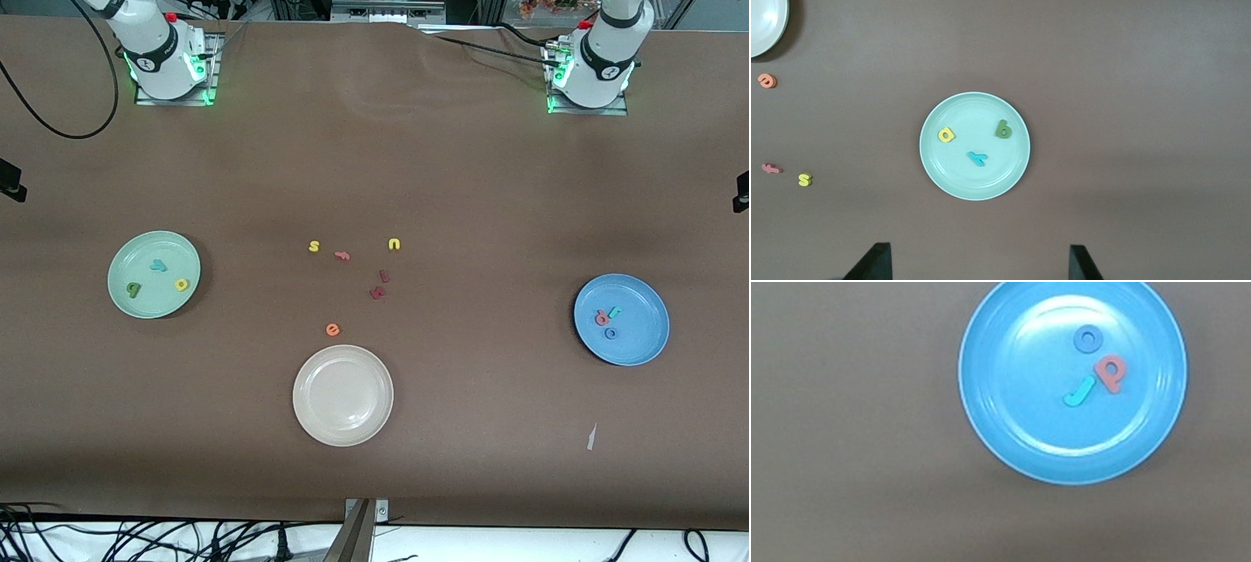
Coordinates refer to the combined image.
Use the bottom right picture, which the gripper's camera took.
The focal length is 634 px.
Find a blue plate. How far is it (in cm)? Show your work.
Position in the image: (1018, 396)
Opposite edges: (958, 371), (1188, 371)
Span in pixels = 1188 − 958 = 230 px
Actual span ≈ 20.0 cm
Depth = focal length × actual span ÷ span in pixels = 634 × 20.0 ÷ 230 = 55.1 cm
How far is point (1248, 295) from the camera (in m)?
0.562
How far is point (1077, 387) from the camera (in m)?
0.565
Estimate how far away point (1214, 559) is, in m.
0.597
